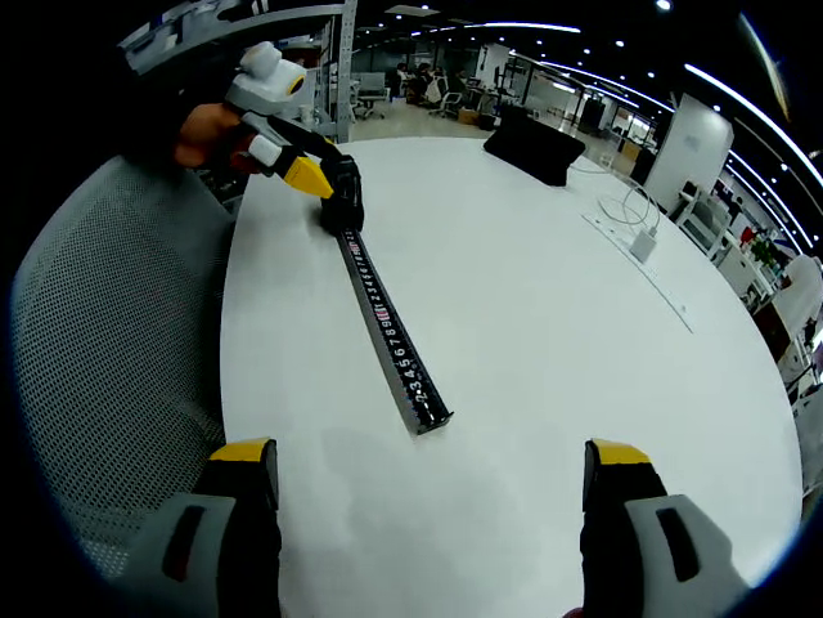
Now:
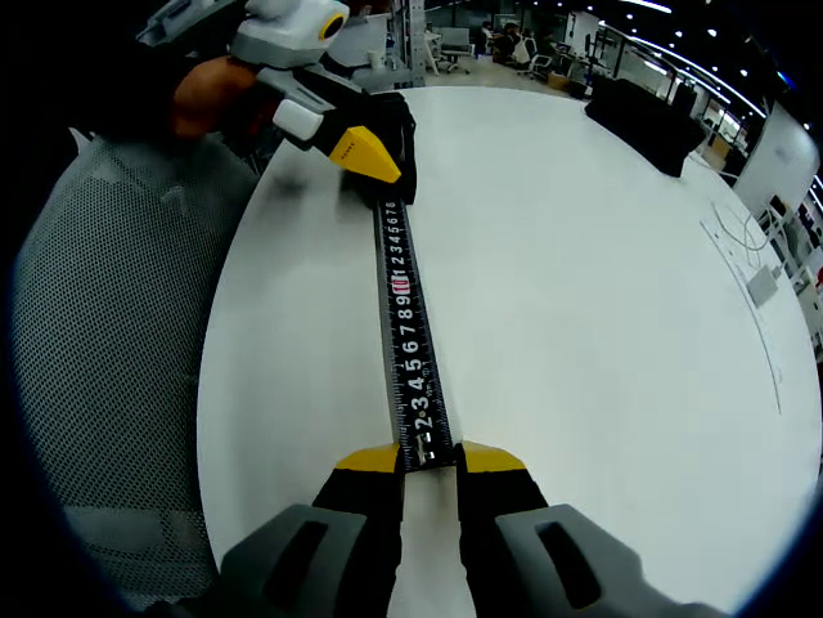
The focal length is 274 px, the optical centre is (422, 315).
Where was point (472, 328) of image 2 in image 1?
[411, 298]
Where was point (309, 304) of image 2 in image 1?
[303, 299]
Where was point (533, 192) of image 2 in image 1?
[440, 217]
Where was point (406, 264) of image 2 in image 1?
[365, 267]
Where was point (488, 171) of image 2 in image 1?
[408, 207]
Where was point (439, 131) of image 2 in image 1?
[369, 182]
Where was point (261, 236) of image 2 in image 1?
[251, 263]
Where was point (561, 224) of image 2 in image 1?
[461, 234]
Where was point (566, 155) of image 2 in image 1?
[465, 187]
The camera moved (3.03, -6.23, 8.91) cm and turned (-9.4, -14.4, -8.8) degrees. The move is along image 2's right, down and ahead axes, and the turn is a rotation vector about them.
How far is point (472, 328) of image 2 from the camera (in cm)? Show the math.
Match in image 1: (411, 298)
Lens distortion: small
Corrected for the turn = (411, 298) rotated by (9.4, 14.4, 8.8) degrees = (488, 255)
Parallax in y = 255 - 328 = -73 px
Pixels from centre = 255 - 315 = -60 px
Depth = (focal length * move down - pixels from centre * move ahead) / parallax = (274 * (-6.23) - (-60) * 8.91) / (-73) = (-1707.02 - (-534.6)) / (-73) = -1172.42 / (-73) = 16.1 cm
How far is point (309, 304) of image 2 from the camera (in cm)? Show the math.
Match in image 1: (303, 299)
Lens distortion: too large to triangulate
Depth by eye ≈ 16.9 cm
